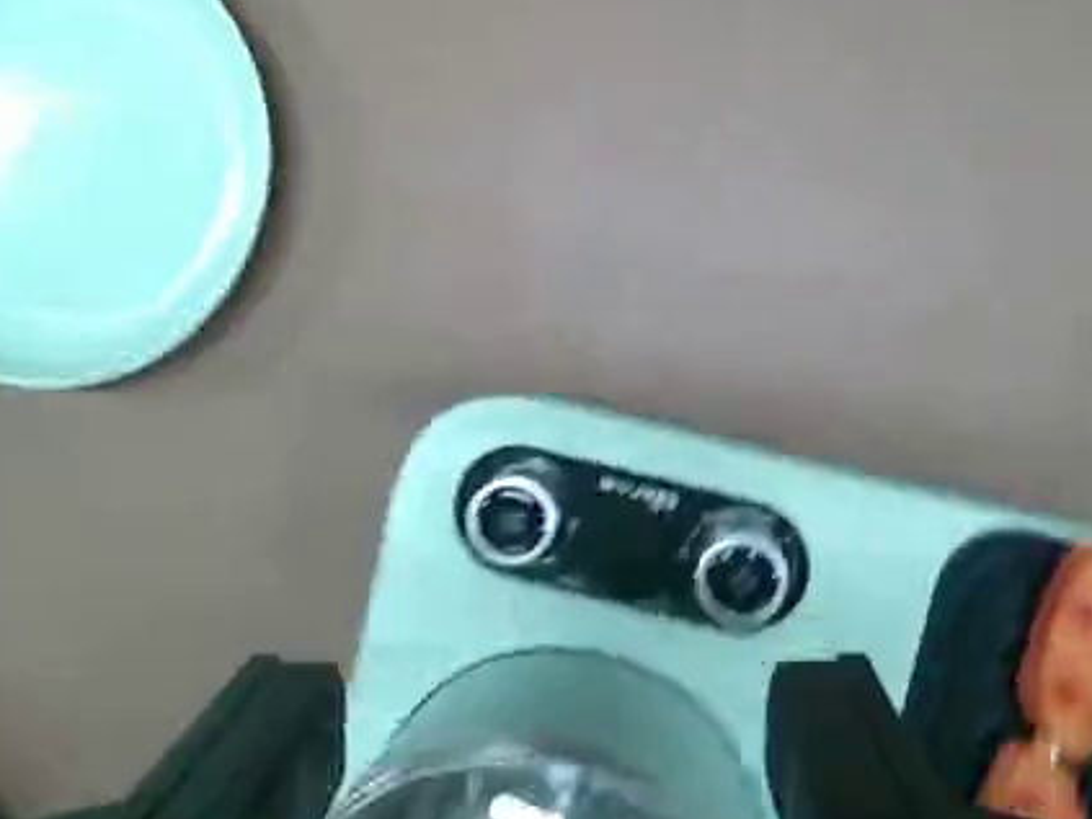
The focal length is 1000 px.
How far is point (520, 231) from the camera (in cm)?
42.5
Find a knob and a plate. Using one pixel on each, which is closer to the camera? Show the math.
Knob: at (509, 518), depth: about 36.6 cm
Plate: at (45, 143), depth: about 43.7 cm
Comparison: 36.6 < 43.7
Closer to the camera: knob
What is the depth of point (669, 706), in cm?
35.9
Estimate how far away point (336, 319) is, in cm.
43.3
